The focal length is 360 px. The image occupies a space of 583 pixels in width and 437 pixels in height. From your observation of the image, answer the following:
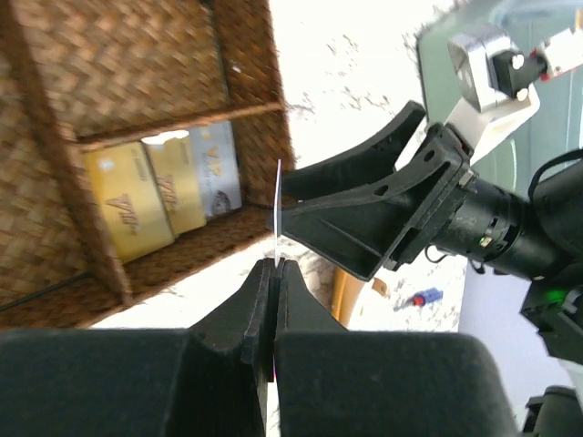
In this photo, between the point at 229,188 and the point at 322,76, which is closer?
the point at 229,188

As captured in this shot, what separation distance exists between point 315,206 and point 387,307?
43.5cm

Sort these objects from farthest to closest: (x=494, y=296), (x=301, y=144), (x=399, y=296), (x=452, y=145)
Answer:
1. (x=494, y=296)
2. (x=399, y=296)
3. (x=301, y=144)
4. (x=452, y=145)

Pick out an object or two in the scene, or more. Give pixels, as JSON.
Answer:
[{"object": "thin white card", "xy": [277, 205]}]

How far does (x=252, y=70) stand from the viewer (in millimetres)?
285

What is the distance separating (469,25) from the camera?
0.464m

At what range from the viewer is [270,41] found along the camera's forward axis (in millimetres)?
258

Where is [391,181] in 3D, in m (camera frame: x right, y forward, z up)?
(0.058, 0.213, 0.025)

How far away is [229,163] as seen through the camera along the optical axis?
335mm

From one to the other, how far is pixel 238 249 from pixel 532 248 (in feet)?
0.675

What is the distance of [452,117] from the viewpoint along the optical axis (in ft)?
0.758

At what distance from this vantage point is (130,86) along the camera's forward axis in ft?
0.873

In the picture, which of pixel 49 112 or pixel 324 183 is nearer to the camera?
pixel 49 112

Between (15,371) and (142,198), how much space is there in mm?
265

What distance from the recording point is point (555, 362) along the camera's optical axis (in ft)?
2.571

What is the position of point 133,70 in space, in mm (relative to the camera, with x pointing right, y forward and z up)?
(-121, 266, 114)

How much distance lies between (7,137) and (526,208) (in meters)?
0.341

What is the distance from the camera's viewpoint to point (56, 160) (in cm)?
21.0
